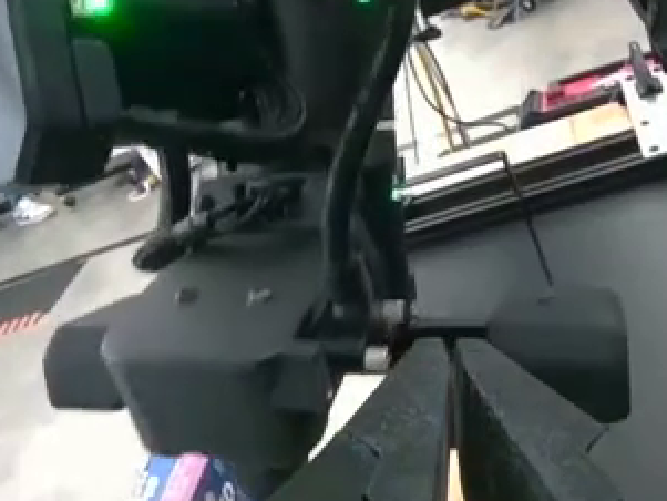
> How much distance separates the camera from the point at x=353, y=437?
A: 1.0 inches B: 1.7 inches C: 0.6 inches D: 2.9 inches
D: 2.9 inches
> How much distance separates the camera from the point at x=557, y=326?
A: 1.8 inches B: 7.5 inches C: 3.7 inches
B: 7.5 inches
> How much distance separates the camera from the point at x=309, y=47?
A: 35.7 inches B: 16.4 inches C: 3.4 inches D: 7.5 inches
D: 7.5 inches
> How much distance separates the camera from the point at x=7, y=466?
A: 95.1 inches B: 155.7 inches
A: 95.1 inches
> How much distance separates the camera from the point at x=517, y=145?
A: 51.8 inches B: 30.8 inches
B: 30.8 inches
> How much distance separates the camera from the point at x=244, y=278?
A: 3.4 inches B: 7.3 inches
B: 7.3 inches
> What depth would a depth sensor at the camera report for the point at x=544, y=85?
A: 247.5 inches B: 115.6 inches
B: 115.6 inches
